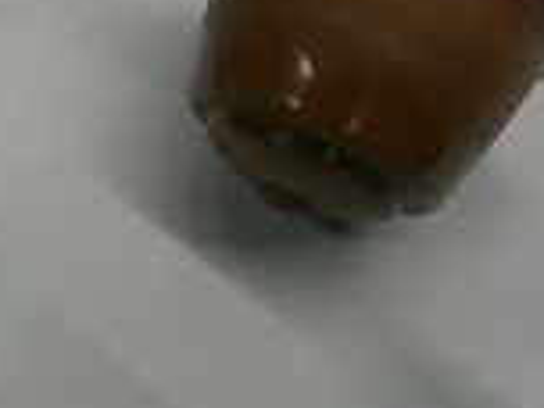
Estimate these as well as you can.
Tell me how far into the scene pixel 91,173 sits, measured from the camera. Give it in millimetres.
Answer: 125 mm
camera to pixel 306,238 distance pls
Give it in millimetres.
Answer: 127 mm
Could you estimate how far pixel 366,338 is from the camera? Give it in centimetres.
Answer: 12.3 cm
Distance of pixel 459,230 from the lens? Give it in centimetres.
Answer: 13.3 cm
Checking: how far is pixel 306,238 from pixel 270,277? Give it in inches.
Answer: 0.4 in
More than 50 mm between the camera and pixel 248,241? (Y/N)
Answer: Y
